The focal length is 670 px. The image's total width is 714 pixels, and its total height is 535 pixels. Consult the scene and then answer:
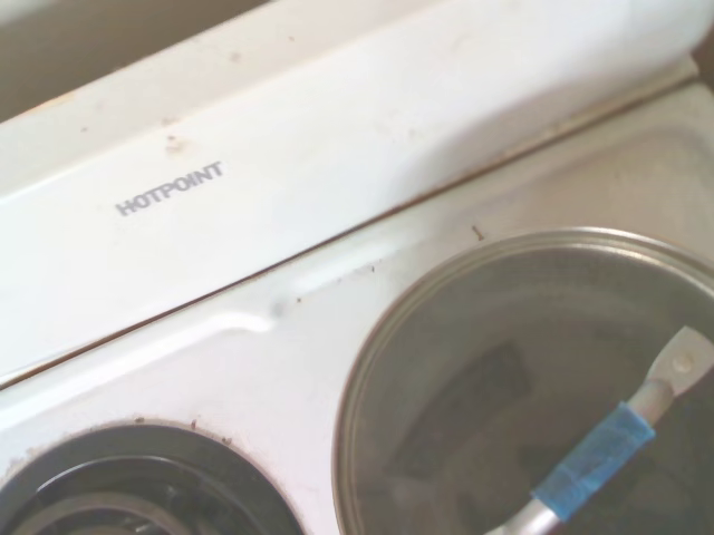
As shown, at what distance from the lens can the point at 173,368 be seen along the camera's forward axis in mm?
344

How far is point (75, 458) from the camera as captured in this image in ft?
1.097

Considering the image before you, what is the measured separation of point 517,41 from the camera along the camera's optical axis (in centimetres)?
27.6

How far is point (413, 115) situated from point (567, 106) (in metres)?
0.086

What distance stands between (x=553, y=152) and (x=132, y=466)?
10.37 inches

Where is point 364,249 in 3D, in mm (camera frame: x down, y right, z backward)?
(-12, -1, -347)

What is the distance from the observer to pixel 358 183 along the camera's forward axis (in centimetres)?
31.6

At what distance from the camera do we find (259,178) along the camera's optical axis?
0.950 feet

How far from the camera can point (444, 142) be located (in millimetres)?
314

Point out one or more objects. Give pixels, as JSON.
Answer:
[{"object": "lid", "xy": [492, 357]}]

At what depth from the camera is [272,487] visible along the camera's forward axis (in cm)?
32.3

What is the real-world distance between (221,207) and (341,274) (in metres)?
0.078

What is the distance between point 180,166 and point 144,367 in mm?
128

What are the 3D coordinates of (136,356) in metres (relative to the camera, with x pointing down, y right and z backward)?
(0.044, -0.118, -0.346)

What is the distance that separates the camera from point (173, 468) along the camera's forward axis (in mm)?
328
